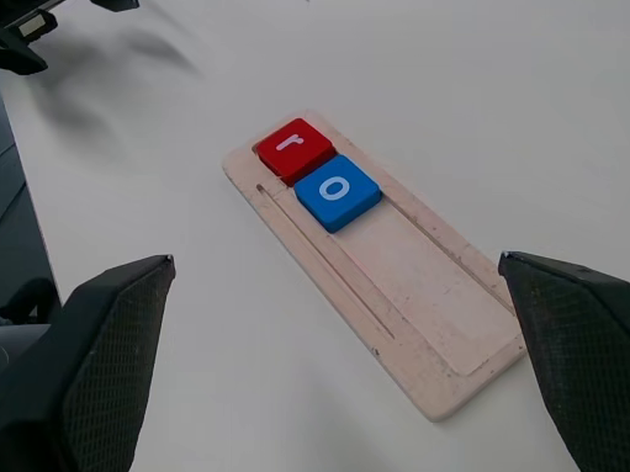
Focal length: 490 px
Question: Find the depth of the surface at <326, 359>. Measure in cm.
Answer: Roughly 21.0 cm.

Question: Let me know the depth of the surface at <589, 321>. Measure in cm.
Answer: Roughly 7.6 cm.

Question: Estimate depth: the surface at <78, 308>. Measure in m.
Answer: Roughly 0.069 m.

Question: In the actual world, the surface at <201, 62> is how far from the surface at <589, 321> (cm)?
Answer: Roughly 32.1 cm.

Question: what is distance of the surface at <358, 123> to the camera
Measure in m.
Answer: Roughly 0.277 m.

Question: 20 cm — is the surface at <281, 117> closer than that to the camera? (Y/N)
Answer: N.

